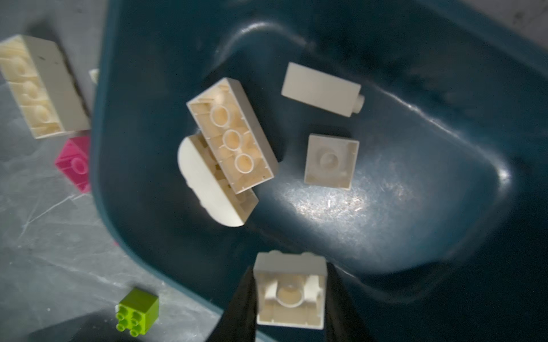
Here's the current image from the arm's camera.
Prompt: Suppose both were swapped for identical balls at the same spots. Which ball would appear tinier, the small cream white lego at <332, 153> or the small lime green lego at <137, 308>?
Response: The small lime green lego

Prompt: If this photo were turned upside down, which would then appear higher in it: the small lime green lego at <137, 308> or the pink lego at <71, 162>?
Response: The small lime green lego

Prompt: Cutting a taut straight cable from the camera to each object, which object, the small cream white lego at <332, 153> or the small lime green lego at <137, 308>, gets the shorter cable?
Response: The small cream white lego

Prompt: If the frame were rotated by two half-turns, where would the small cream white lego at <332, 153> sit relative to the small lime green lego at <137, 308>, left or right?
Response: Right

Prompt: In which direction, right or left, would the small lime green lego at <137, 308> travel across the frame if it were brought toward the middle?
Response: Right

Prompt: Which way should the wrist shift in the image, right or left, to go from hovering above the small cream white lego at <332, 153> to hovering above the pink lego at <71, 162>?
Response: Left

